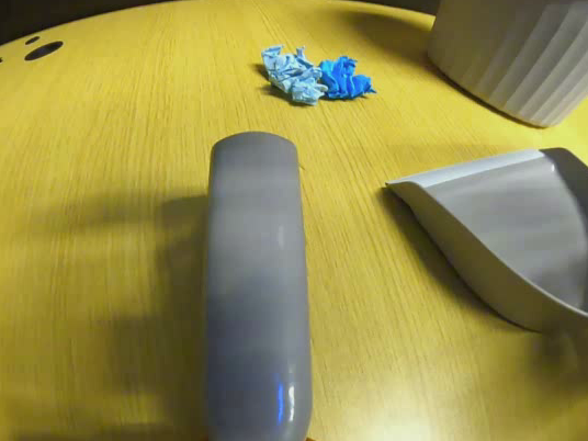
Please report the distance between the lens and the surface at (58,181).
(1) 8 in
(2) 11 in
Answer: 1
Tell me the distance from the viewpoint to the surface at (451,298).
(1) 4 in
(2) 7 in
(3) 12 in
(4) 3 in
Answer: 2
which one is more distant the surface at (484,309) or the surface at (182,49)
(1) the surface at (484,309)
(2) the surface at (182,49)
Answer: 2
